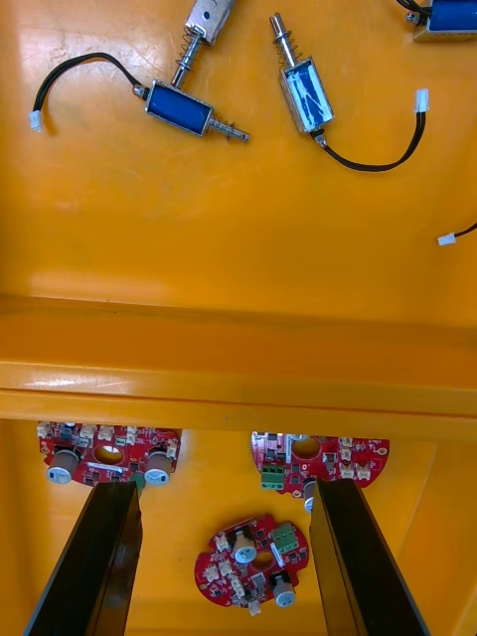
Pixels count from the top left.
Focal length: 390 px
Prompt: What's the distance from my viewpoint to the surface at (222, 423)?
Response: The surface at (222, 423) sits about 7.3 inches away.

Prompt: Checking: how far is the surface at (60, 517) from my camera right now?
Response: About 11.5 inches.

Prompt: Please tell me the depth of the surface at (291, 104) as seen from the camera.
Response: Somewhere near 7.4 inches.

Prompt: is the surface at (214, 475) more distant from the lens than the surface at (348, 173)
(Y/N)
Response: Y

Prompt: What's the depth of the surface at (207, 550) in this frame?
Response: 12.1 inches.

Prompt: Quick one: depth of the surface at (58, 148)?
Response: 7.8 inches or so.

